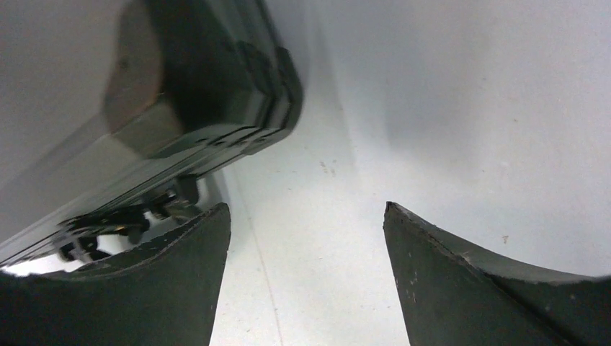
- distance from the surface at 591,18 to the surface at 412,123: 8.7 centimetres
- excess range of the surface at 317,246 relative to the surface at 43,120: 6.2 centimetres
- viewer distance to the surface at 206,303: 11.1 centimetres
